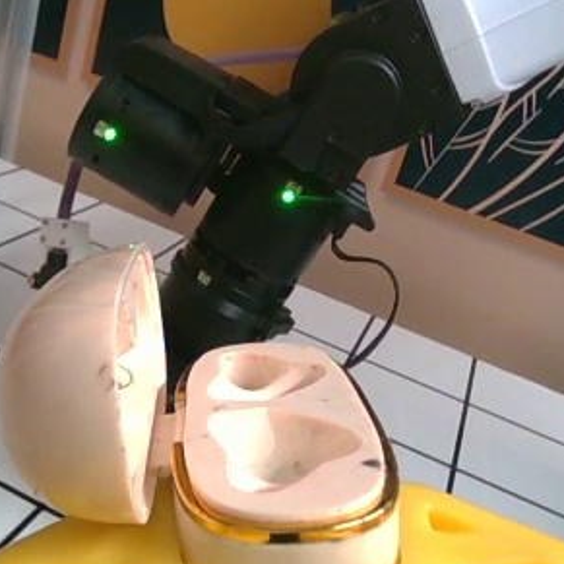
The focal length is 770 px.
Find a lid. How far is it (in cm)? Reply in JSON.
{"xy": [82, 365], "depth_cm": 6.6}
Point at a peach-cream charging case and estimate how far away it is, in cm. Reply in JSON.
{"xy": [272, 446], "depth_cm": 8.1}
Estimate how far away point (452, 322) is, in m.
0.771
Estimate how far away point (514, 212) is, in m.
0.727
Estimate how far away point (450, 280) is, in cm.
76.2
